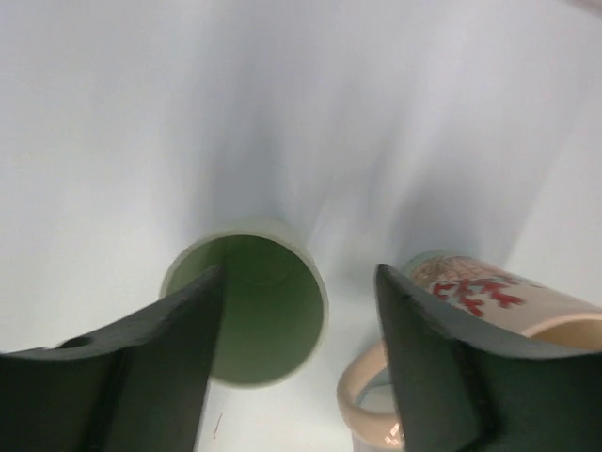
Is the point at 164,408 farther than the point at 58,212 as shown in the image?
No

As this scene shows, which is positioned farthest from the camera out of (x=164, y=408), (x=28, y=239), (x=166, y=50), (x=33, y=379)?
(x=28, y=239)

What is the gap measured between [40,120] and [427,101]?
0.869ft

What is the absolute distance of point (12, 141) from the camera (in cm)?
24.8

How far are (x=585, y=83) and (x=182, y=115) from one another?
0.934 feet

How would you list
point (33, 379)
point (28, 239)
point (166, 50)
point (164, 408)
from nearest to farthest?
1. point (33, 379)
2. point (164, 408)
3. point (166, 50)
4. point (28, 239)

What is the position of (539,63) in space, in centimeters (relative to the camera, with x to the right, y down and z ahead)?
(16.4, -11.5, 25.4)

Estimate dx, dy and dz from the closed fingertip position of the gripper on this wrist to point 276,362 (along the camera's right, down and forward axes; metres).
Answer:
(-0.012, 0.049, 0.035)

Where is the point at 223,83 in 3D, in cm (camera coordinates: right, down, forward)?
(-5.4, -9.8, 24.6)

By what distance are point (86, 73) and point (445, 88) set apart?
0.244 m

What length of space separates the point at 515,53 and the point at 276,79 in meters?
0.167

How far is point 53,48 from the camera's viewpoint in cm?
23.8

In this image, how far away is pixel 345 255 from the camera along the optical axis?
0.274 m

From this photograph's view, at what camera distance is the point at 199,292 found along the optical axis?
113mm

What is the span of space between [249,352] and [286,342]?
0.79 inches

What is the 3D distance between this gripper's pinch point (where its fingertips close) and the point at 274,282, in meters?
0.127

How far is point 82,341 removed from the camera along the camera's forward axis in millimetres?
76

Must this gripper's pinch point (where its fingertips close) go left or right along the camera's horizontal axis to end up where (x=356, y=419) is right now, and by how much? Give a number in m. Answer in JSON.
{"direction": "right", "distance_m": 0.026}

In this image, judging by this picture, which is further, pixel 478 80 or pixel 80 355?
pixel 478 80

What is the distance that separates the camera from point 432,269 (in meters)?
0.244

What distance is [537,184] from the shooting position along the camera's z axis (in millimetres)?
271

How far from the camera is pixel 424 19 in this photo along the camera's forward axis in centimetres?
24.4

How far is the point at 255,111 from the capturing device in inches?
9.88

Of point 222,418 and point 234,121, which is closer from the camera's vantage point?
point 234,121

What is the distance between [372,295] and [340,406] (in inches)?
4.55

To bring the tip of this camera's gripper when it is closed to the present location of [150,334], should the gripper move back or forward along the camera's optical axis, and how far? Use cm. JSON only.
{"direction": "back", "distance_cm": 6.9}

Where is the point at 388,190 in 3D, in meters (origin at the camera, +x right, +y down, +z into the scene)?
(0.061, -0.028, 0.266)
